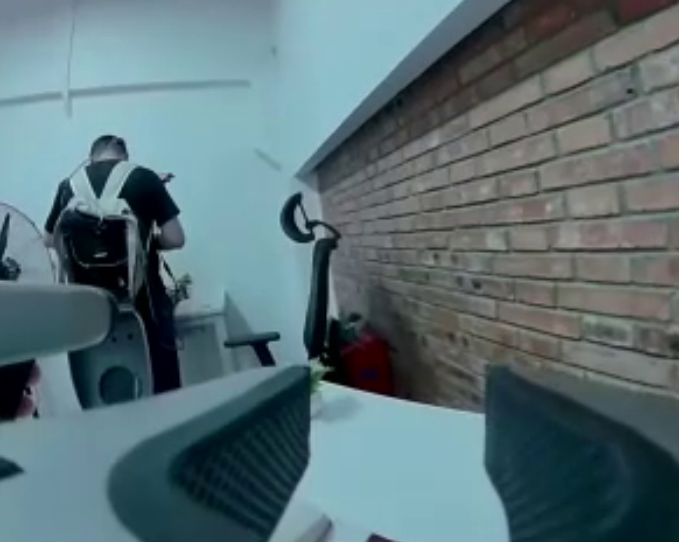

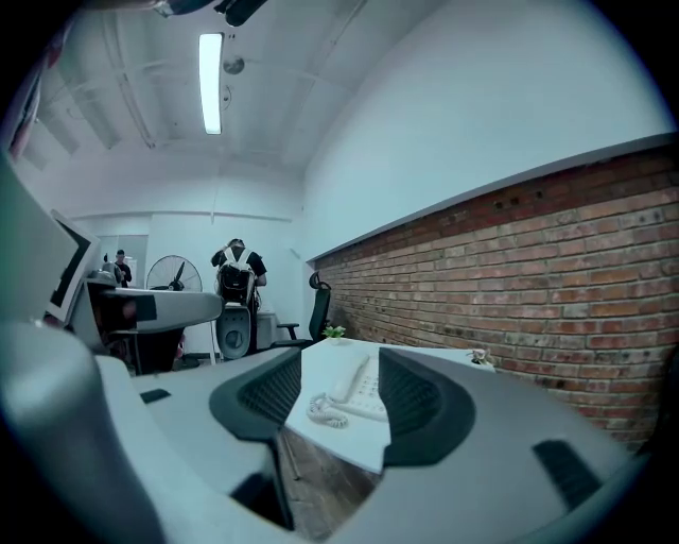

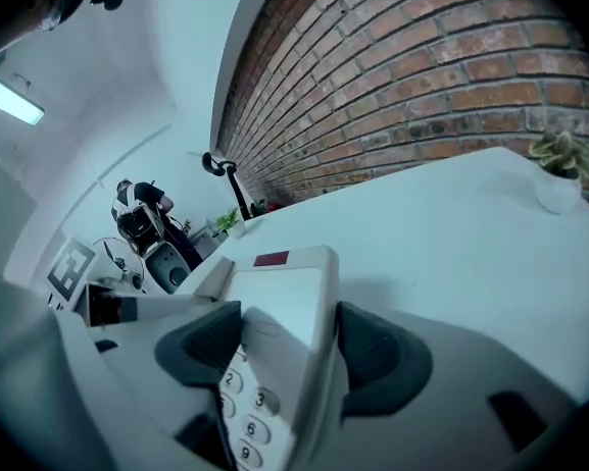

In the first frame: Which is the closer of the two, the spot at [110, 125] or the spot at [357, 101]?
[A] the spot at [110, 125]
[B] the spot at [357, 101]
[B] the spot at [357, 101]
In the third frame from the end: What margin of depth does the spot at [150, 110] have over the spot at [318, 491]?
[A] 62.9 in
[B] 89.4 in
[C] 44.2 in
[A] 62.9 in
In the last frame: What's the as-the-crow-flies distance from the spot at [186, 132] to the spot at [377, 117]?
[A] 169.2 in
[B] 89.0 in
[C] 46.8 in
[B] 89.0 in
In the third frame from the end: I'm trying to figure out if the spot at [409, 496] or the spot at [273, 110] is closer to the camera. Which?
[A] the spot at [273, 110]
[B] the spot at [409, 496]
[B] the spot at [409, 496]
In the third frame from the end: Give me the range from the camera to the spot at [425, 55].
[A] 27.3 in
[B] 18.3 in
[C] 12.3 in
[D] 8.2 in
[A] 27.3 in
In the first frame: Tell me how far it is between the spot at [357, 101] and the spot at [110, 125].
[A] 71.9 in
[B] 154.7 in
[A] 71.9 in
